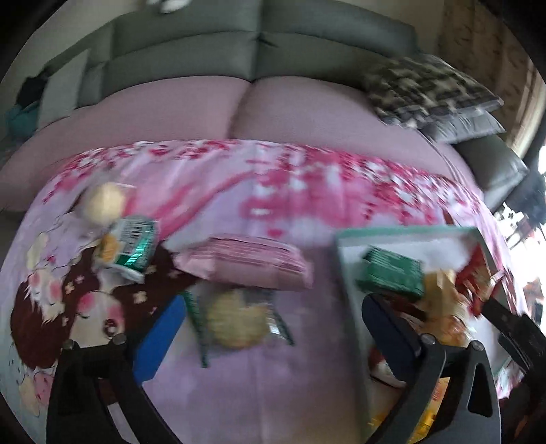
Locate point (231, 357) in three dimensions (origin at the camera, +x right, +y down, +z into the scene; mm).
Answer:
(-34, 100, 149)

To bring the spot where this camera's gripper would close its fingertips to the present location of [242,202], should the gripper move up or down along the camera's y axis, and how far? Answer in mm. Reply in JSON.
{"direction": "up", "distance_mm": 74}

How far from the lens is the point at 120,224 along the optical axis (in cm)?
18.1

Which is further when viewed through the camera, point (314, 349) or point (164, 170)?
point (164, 170)

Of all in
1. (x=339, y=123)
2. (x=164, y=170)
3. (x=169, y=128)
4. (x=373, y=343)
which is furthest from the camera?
(x=339, y=123)

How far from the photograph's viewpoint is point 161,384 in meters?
0.125

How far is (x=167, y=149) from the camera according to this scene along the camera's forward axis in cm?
29.6

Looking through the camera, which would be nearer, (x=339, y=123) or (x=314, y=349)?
(x=314, y=349)

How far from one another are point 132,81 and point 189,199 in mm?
888

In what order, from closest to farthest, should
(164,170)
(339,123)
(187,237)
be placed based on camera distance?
1. (187,237)
2. (164,170)
3. (339,123)

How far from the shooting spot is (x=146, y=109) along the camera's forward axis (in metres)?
0.418

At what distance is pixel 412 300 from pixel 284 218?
165 millimetres

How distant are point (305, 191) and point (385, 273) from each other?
0.462 feet

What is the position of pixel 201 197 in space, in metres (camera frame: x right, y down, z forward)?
(-0.085, -0.045, 0.241)

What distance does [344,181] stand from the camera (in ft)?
0.911

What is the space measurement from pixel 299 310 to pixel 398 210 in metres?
0.204

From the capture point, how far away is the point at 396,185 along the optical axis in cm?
29.4

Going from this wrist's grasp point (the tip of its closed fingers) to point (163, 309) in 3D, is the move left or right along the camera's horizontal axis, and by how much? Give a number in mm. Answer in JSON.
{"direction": "left", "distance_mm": 51}

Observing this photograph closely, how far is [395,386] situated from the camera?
4.73 inches

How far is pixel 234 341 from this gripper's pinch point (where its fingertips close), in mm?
55

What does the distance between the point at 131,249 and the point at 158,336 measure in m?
0.131

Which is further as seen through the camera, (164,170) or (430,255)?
(164,170)

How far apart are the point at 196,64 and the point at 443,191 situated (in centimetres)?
93.4

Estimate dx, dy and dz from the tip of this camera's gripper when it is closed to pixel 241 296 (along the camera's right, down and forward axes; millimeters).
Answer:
(-24, 14, 32)

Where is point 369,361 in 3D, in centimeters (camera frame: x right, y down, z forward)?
(8.1, 10.5, 13.7)

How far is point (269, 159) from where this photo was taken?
0.969 ft

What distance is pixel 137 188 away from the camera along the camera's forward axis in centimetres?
23.7
